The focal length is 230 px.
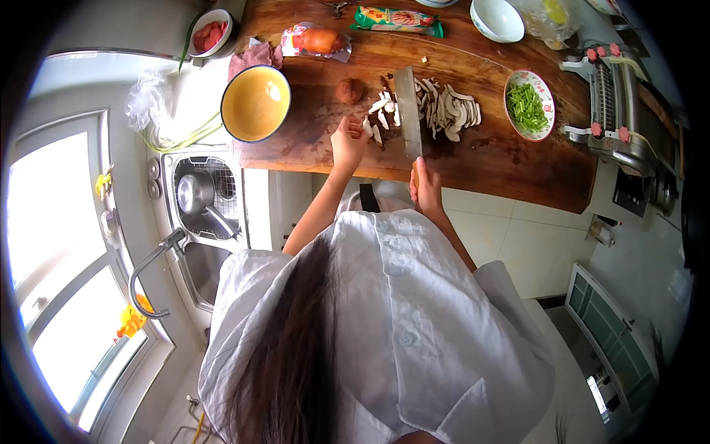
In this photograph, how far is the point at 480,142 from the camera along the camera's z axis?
468mm

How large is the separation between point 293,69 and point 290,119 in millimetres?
125

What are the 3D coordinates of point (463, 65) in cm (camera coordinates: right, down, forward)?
(25.9, -35.8, 40.3)

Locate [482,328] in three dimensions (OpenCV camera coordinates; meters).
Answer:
(0.118, 0.101, 0.164)

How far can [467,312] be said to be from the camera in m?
0.179

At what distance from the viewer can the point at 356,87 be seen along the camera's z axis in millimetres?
427

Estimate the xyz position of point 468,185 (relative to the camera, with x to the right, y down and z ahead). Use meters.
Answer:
(0.280, -0.077, 0.501)

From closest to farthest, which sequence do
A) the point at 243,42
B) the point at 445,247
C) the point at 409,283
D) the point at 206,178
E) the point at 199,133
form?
the point at 409,283, the point at 445,247, the point at 243,42, the point at 199,133, the point at 206,178

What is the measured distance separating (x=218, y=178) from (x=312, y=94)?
489 millimetres

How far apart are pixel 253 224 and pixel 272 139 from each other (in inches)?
11.17

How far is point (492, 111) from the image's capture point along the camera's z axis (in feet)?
1.422

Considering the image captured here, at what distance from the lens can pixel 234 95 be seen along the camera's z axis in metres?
0.405

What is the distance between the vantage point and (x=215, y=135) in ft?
1.753

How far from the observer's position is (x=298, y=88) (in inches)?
17.78

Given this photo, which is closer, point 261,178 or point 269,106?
point 269,106

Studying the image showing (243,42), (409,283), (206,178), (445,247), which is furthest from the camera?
(206,178)

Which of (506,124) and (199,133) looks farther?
(199,133)

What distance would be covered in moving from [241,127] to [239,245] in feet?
1.294

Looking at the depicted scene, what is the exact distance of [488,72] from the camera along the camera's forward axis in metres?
0.397

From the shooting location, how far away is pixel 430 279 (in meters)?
0.213

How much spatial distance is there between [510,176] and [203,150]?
88.0 cm

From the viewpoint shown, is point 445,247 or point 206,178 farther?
point 206,178

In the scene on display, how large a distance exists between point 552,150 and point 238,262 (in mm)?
792
